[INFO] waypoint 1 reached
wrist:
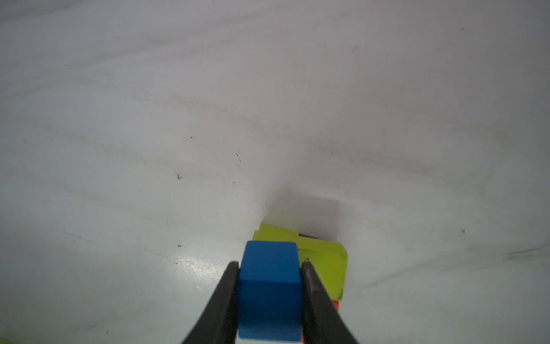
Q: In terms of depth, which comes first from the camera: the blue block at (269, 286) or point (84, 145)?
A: The blue block at (269, 286).
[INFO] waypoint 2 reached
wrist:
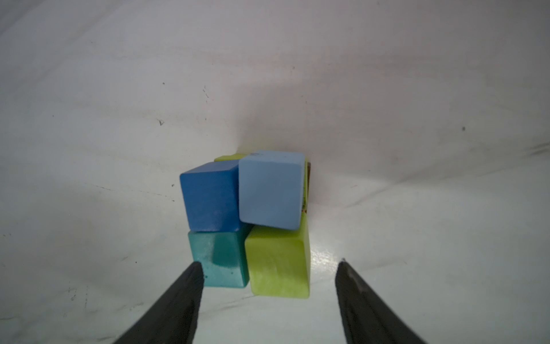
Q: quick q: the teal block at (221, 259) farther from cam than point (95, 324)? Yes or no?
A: No.
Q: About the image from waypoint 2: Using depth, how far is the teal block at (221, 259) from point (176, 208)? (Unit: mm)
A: 98 mm.
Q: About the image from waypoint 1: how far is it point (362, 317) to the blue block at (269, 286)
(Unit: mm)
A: 117 mm.
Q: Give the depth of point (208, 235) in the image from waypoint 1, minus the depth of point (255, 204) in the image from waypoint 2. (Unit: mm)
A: 60 mm.
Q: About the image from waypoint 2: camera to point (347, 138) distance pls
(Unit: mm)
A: 133 mm.
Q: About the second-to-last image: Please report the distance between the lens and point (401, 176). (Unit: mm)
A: 141 mm.
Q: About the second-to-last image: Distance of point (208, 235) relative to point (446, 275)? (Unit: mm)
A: 183 mm.
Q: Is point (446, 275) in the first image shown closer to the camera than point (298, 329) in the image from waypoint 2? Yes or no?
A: Yes.
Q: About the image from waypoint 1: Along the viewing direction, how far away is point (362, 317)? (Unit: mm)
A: 151 mm.
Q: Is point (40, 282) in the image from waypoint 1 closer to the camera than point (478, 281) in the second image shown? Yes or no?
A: No.
